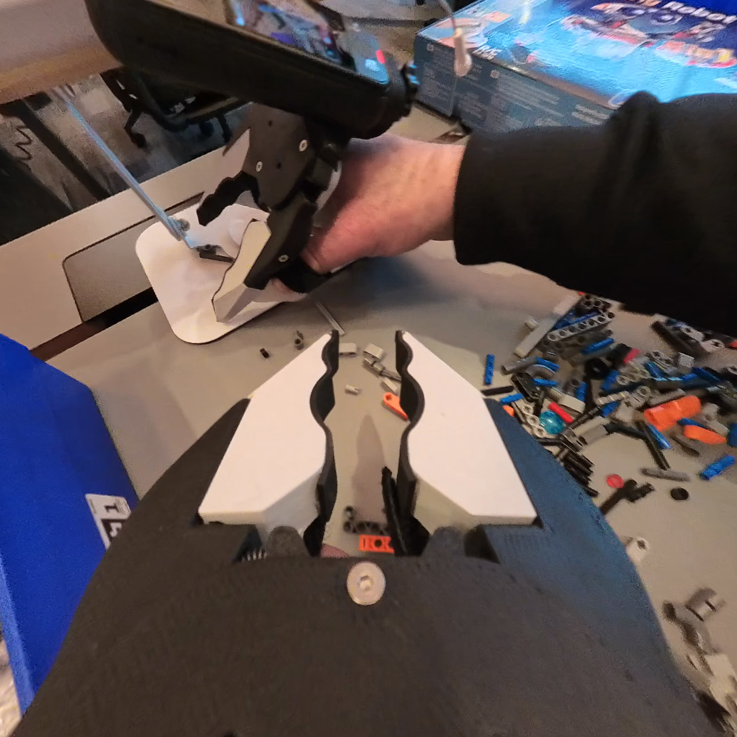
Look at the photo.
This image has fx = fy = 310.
What depth would a depth sensor at the camera report for the spot at (366,337)?
Options: 24.5 cm | 14.4 cm
24.5 cm
I need to know: is the spot at (554,67) nearer the camera than the spot at (705,644) is?
Options: No | Yes
No
Less than 4.9 cm between the lens and the spot at (421,437)?
Options: Yes | No
No
If you measured from the camera, how much farther would the spot at (438,281) be than the spot at (713,641)?
Options: 5.4 cm | 10.8 cm | 1.4 cm | 2.7 cm
10.8 cm
What depth does the camera see the spot at (348,464) at?
Options: 20.5 cm | 44.7 cm
20.5 cm
How far is the spot at (554,67) to the spot at (705,644)?
Options: 85.4 cm | 170.0 cm | 42.9 cm
42.9 cm
